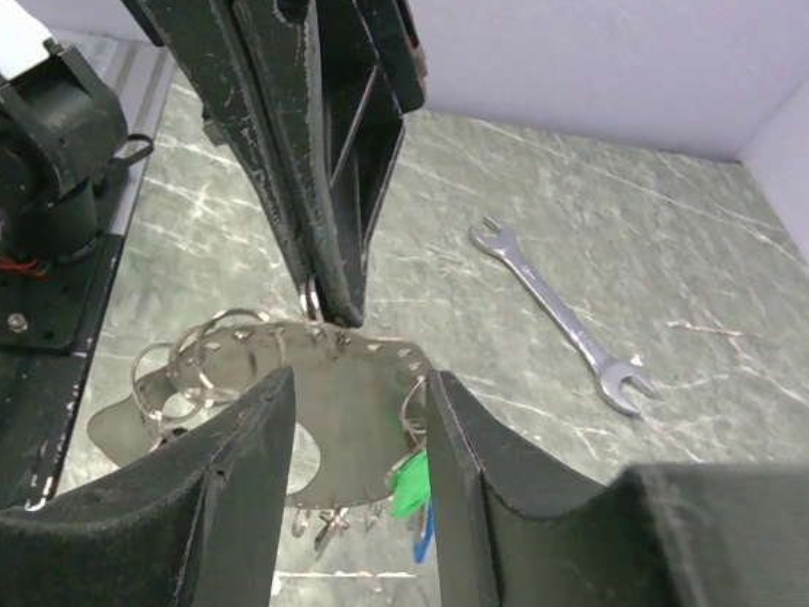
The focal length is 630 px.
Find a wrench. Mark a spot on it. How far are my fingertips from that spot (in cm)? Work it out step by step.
Where the fingertips would meet: at (360, 386), depth ≈ 14.9 cm
Wrench: at (491, 236), depth ≈ 60.1 cm
Ahead = object depth - fingertip depth = 60.1 - 14.9 = 45.2 cm
Right of the fingertips ≈ 10.6 cm
Down from the fingertips ≈ -8.6 cm
Total distance = √(ahead² + right² + down²) = √(45.2² + 10.6² + (-8.6)²) = 47.2 cm
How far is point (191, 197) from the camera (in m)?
0.548
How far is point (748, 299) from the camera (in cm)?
63.6
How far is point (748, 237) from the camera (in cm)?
70.4
